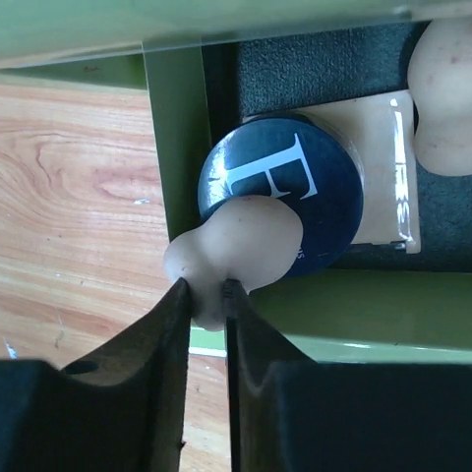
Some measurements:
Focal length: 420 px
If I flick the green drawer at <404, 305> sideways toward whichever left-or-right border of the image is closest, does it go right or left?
Right.
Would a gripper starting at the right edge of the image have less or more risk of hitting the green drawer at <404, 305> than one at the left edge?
More.
